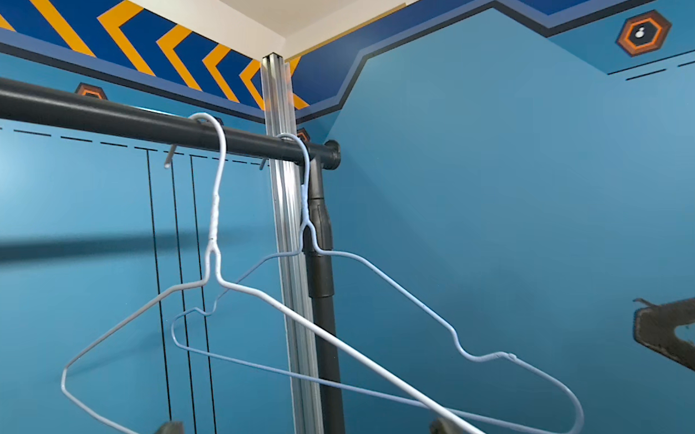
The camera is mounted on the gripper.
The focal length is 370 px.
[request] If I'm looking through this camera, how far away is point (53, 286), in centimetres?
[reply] 37.5 cm
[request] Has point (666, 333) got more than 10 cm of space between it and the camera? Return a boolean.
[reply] true
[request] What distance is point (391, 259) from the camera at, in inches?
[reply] 24.7 in
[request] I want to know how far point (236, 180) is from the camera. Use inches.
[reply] 25.0 in
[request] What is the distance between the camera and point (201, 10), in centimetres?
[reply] 219.7 cm
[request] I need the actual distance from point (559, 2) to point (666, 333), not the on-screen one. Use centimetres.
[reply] 46.3 cm
